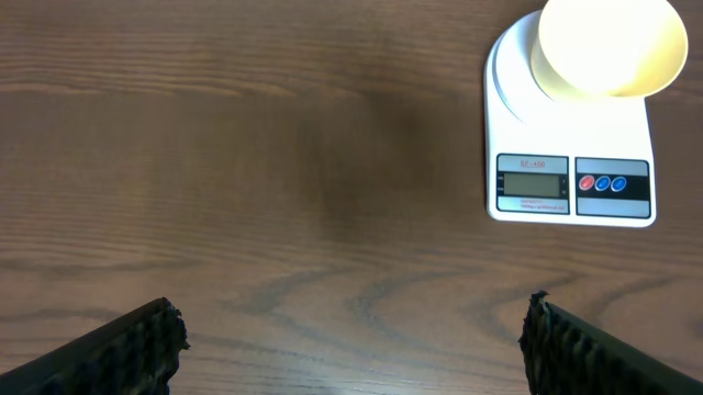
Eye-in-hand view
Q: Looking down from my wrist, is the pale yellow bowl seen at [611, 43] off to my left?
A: No.
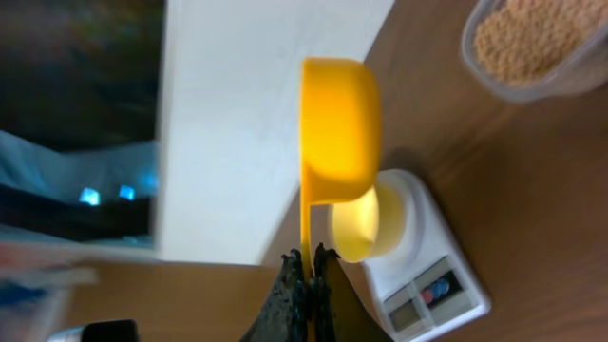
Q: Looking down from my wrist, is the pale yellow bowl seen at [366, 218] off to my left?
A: No.
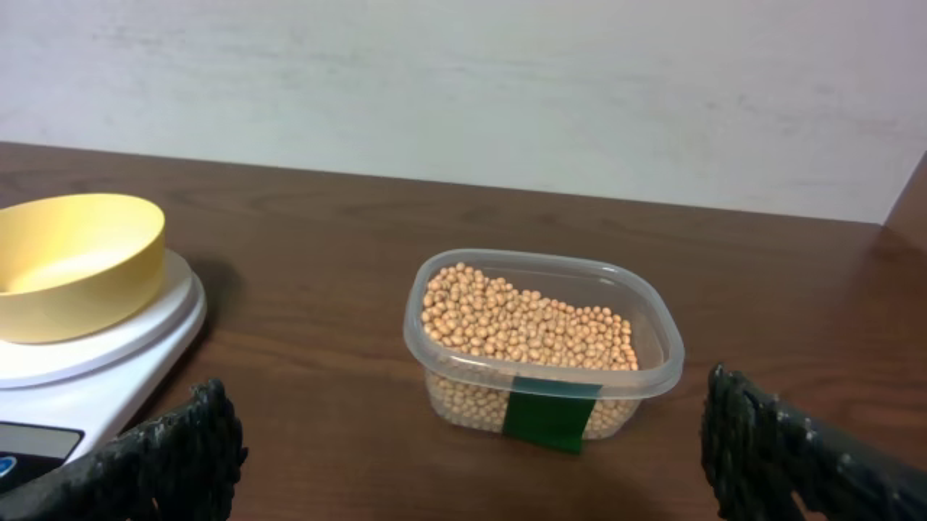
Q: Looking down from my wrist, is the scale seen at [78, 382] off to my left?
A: Yes.
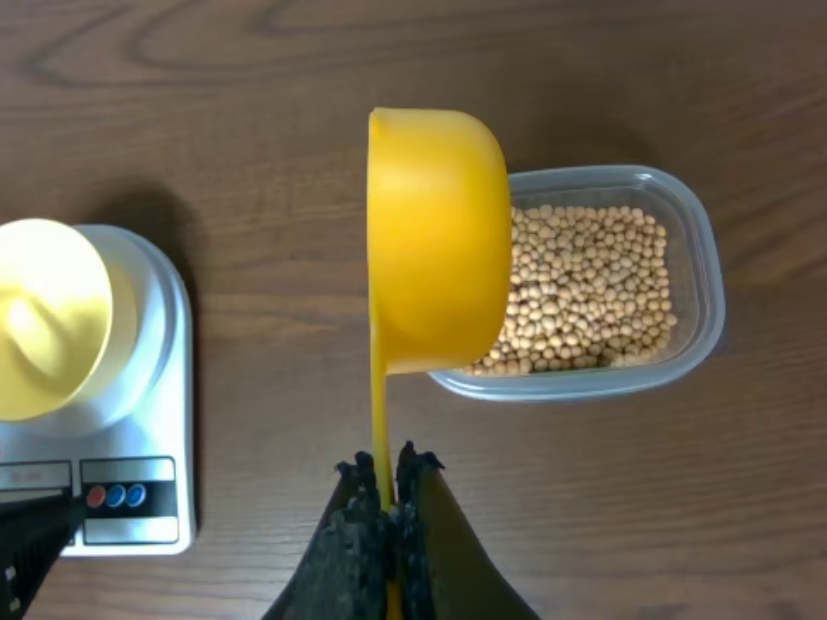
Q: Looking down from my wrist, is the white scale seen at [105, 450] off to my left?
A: Yes.
